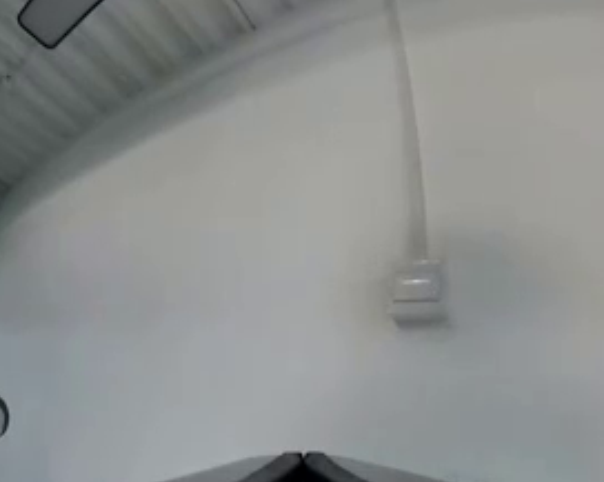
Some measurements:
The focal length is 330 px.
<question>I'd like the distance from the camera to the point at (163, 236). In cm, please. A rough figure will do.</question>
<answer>89cm.</answer>
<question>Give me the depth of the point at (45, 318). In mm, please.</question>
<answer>1064mm.</answer>
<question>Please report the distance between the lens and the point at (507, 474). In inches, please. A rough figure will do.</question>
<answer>13in.</answer>
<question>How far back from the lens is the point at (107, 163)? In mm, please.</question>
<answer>1395mm.</answer>
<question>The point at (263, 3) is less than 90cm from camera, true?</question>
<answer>No.</answer>
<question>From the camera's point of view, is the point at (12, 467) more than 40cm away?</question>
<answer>Yes.</answer>
